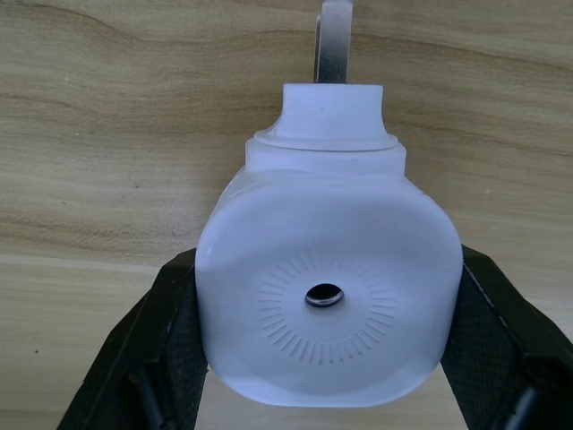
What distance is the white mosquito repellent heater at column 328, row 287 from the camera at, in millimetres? 80mm, roughly.
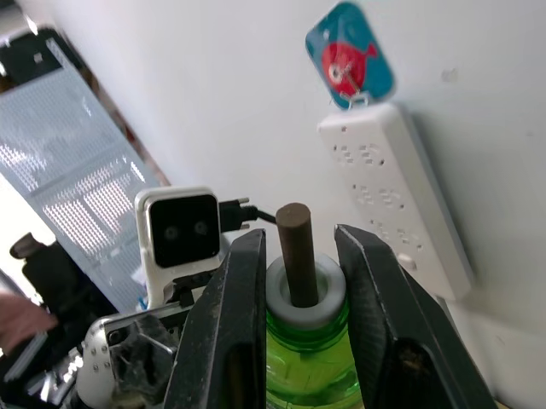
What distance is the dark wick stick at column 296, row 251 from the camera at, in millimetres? 78mm, roughly.
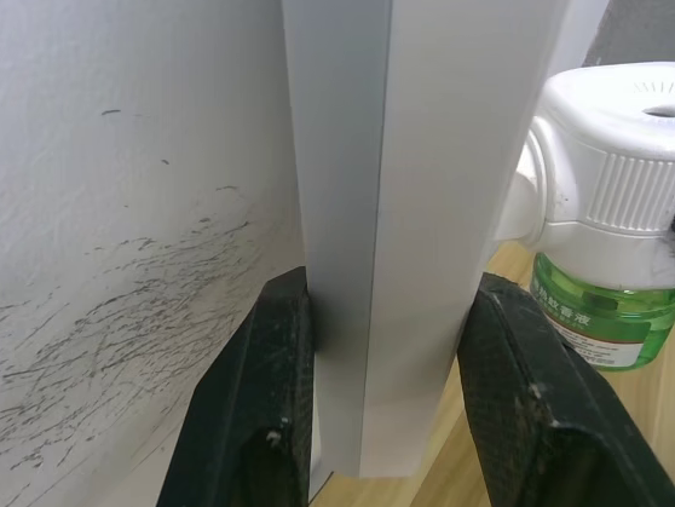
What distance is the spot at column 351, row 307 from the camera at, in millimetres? 78mm, roughly.
